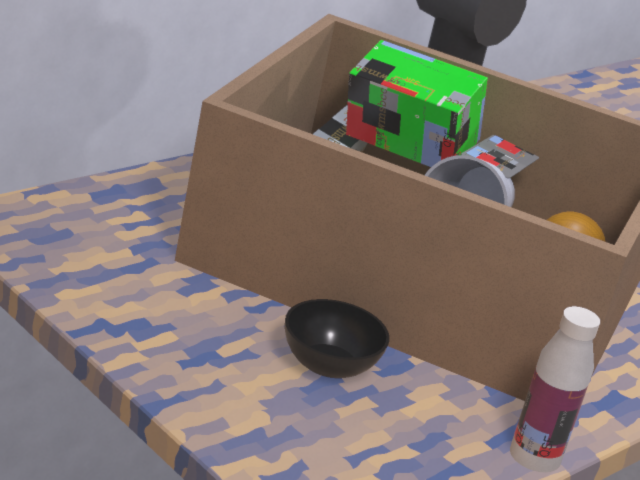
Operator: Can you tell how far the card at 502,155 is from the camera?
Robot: It's roughly 150cm from the lens.
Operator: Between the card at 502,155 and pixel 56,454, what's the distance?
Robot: They're about 83cm apart.
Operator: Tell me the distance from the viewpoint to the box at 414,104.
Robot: Maybe 147cm.
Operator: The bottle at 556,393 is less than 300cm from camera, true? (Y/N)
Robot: Y
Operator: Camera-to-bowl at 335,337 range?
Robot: Roughly 137cm.
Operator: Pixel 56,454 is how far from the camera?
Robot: 202cm or so.
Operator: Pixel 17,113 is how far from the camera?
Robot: About 169cm from the camera.
